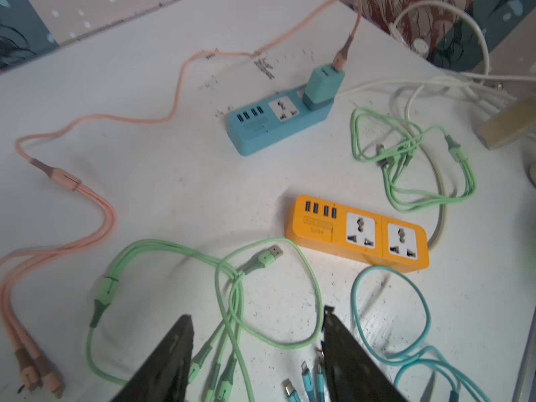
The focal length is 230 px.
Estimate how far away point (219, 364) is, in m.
0.212
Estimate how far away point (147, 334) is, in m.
0.218
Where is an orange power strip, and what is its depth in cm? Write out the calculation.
Position in the image: (357, 232)
Edges: (288, 216), (428, 253)
Apparent size = sqrt((428 - 288)^2 + (253 - 216)^2) = 145 px
True size: about 16.2 cm
Depth = focal length * true size / apparent size = 230 * 16.2 / 145 = 25.7 cm
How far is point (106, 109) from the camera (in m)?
0.314
